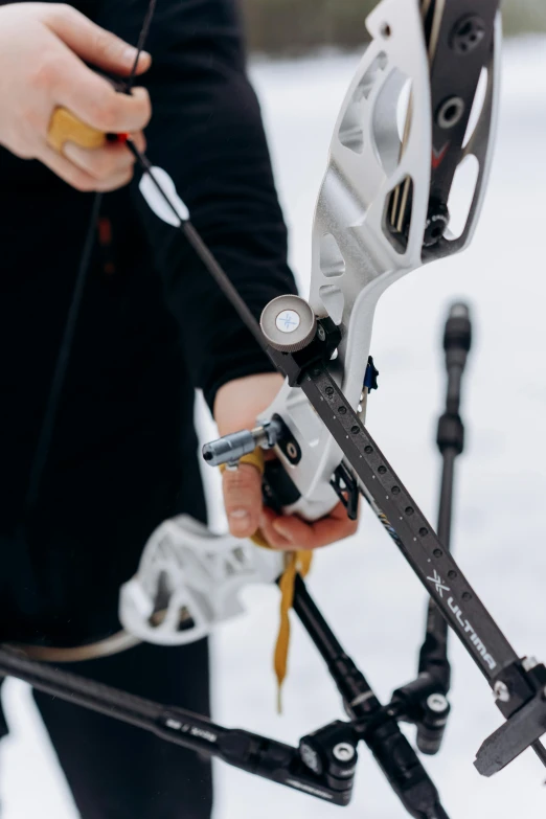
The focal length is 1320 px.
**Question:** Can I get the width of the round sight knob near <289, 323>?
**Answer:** About 27 millimeters.

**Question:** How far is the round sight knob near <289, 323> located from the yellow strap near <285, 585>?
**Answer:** About 247 millimeters.

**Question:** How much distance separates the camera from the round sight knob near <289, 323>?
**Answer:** About 645 millimeters.

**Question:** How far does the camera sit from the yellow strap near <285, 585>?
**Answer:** About 838 millimeters.

